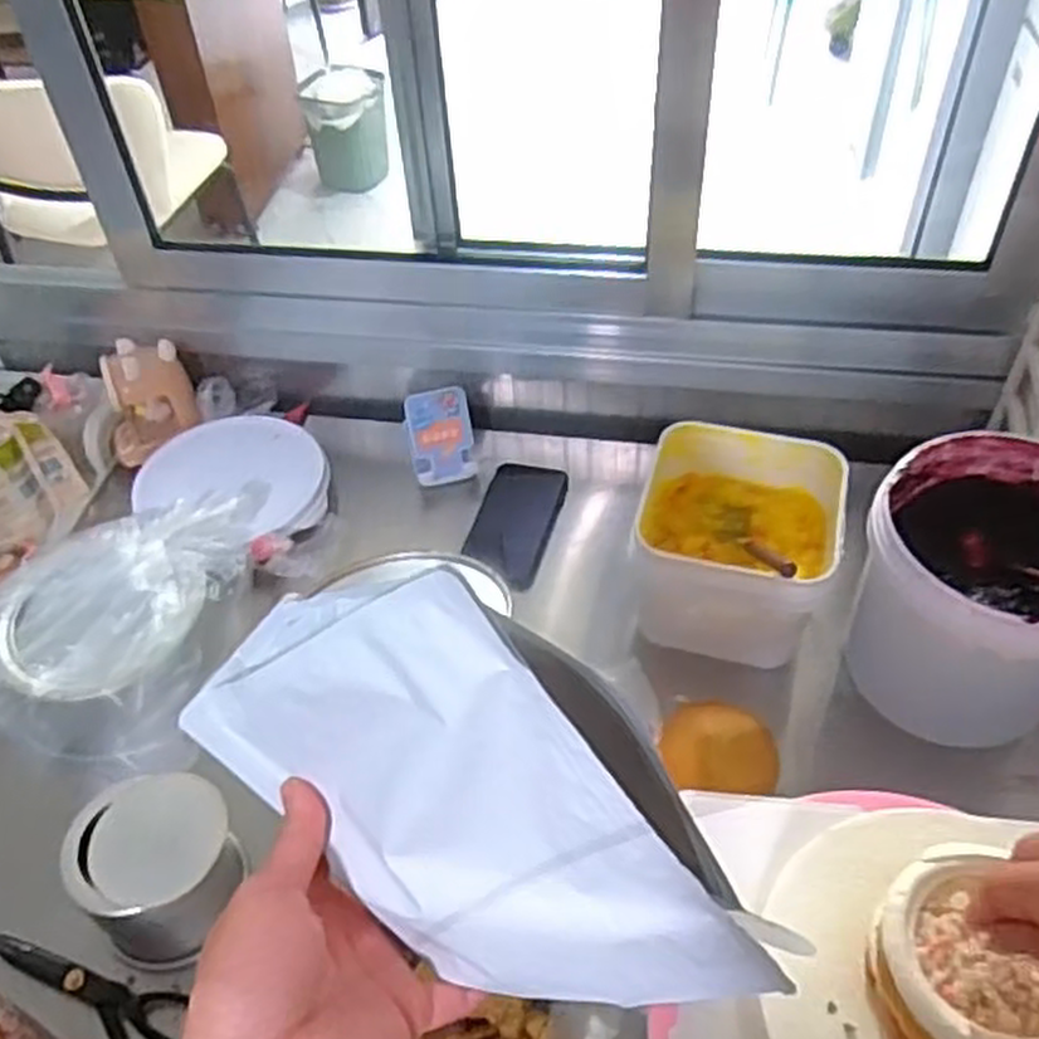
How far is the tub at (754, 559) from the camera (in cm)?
86.3
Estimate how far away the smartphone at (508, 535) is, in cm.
96.9
